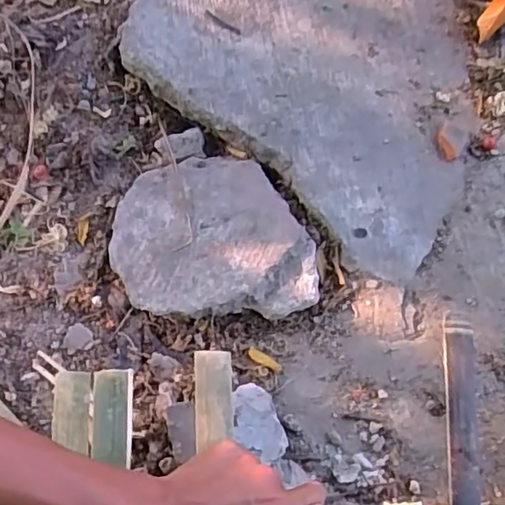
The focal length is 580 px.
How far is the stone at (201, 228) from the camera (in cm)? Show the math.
Edge pixels: (108, 251), (316, 251)
Real size: about 22.6 cm
Size in the image = 316 - 108 = 208 px
Depth = focal length * real size / size in the image = 580 * 22.6 / 208 = 63.0 cm
